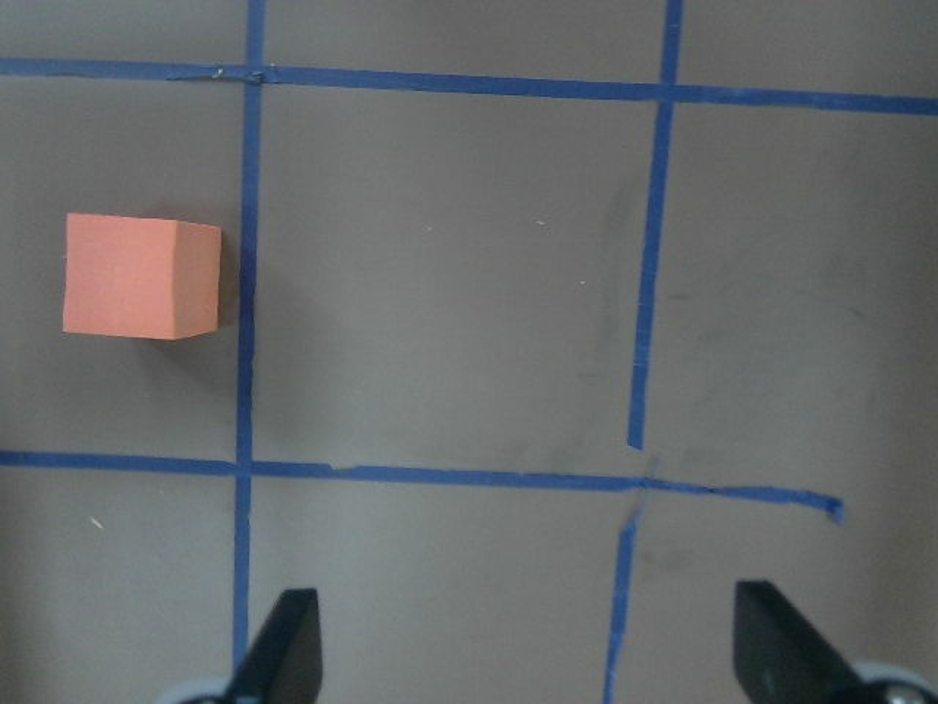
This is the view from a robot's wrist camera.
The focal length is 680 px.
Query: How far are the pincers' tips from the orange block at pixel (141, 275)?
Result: 283 millimetres.
